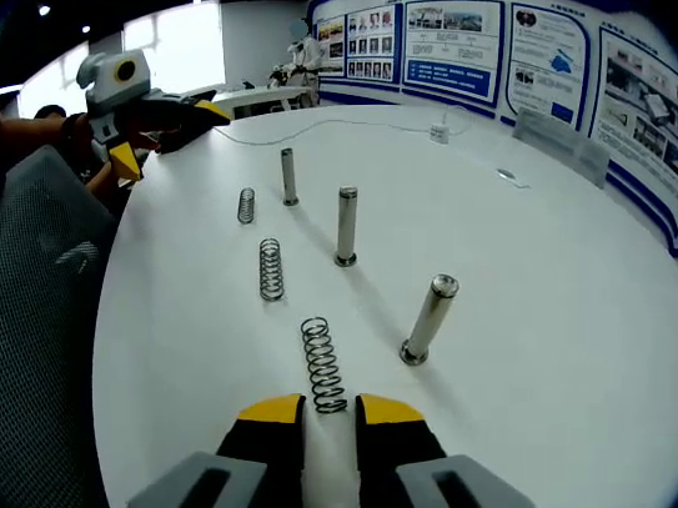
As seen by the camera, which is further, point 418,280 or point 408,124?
point 408,124

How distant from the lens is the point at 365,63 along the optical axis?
276.7 cm

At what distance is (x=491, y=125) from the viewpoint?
70.57 inches

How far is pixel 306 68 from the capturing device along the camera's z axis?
6.936ft

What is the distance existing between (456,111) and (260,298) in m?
2.602

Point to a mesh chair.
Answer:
(14, 338)

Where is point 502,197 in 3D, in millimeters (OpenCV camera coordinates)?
(229, -83, 314)

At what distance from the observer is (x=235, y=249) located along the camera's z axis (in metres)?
0.210

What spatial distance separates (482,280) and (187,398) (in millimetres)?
219

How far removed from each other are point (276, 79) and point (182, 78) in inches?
87.17

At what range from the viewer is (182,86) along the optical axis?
301.8 centimetres

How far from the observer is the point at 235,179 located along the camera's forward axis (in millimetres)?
327

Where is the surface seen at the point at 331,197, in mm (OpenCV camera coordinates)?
(-8, -61, 280)

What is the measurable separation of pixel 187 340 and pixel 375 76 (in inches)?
138.01

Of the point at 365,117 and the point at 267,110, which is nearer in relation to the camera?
the point at 365,117

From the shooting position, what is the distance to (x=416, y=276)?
7.44 inches

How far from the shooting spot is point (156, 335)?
14.0cm

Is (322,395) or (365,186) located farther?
(365,186)
